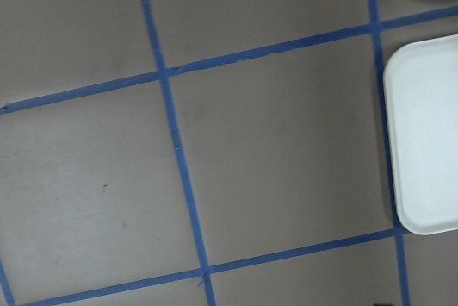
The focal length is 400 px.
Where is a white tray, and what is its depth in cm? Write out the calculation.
Location: (437, 80)
Edges: (438, 39), (438, 232)
Size in the image = 232 - 39 = 193 px
Actual size ~ 22.6 cm
Depth = focal length * actual size / size in the image = 400 * 22.6 / 193 = 46.8 cm
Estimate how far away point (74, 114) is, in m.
0.455
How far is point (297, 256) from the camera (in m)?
0.496
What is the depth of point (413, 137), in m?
0.464
